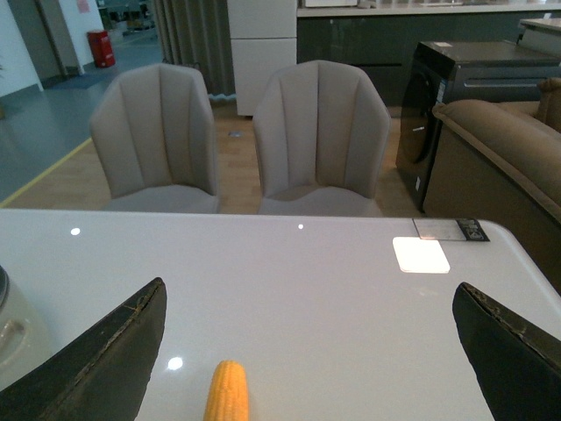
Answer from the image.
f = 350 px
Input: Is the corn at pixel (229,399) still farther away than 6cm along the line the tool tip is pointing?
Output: Yes
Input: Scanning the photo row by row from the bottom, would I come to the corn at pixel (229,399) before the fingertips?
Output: Yes.
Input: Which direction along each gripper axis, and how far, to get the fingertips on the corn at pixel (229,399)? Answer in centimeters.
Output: You'd move 6.4cm to the left, 28.8cm down and 14.7cm forward.
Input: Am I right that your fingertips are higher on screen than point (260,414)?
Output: Yes.
